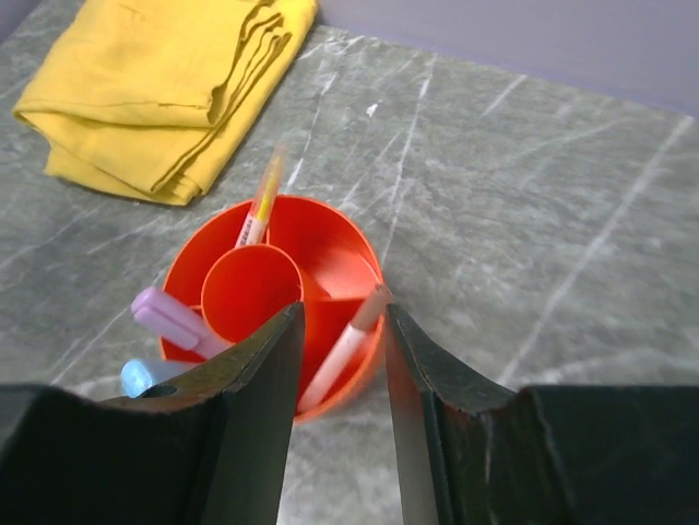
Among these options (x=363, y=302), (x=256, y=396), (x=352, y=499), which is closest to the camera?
(x=256, y=396)

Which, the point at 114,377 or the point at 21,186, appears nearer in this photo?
the point at 114,377

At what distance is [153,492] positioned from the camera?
5.2 cm

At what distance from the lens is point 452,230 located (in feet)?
1.220

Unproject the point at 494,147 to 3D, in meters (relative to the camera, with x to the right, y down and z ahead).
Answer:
(0.126, -0.104, 0.396)

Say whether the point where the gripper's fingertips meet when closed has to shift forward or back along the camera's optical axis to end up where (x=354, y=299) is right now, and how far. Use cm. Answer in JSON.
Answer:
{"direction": "forward", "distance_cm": 11.1}

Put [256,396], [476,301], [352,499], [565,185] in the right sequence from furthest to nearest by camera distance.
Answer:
[565,185], [476,301], [352,499], [256,396]

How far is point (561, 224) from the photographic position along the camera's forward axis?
0.360 meters

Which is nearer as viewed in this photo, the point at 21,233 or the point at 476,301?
the point at 476,301

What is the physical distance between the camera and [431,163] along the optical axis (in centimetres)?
39.8

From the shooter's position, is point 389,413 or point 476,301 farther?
point 476,301

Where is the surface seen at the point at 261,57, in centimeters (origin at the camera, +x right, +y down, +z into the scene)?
(-10.0, -21.2, 44.8)

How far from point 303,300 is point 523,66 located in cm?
33.8

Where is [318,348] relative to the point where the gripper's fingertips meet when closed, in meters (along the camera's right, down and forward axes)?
(-0.020, 0.038, 0.125)

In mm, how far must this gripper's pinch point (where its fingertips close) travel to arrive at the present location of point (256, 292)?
145

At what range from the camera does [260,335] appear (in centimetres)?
11.1

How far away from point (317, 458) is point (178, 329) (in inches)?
5.69

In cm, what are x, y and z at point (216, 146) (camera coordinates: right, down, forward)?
(-13.9, -11.3, 42.4)

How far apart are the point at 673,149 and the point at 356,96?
11.55 inches

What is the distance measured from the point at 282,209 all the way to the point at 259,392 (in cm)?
21.7

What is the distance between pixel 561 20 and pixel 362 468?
399 mm

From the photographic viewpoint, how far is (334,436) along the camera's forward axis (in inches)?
12.77

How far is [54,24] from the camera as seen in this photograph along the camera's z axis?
55.2 centimetres

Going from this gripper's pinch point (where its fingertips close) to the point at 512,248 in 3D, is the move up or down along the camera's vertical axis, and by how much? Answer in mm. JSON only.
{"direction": "up", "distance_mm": 28}

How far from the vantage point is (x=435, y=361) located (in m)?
0.092

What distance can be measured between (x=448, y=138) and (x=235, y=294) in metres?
0.253

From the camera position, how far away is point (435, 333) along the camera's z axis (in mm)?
342
